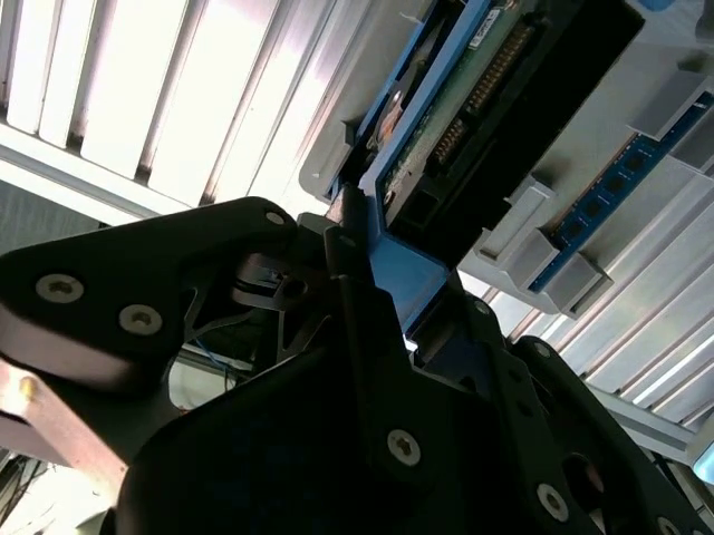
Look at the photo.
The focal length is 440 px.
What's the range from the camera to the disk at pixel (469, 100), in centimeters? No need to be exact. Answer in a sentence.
The estimated depth of the disk at pixel (469, 100) from the camera is 11 cm.

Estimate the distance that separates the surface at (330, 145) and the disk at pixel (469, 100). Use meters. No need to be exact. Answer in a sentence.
Measured in 3D, the distance from the surface at (330, 145) to the disk at pixel (469, 100) is 0.15 m.

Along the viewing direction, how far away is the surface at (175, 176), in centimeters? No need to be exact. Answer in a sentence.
The surface at (175, 176) appears at a camera distance of 26 cm.

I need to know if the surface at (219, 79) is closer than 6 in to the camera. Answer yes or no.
No.

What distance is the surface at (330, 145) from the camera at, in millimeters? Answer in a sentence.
From where the picture was taken, the surface at (330, 145) is about 249 mm away.

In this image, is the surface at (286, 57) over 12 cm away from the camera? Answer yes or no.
Yes.

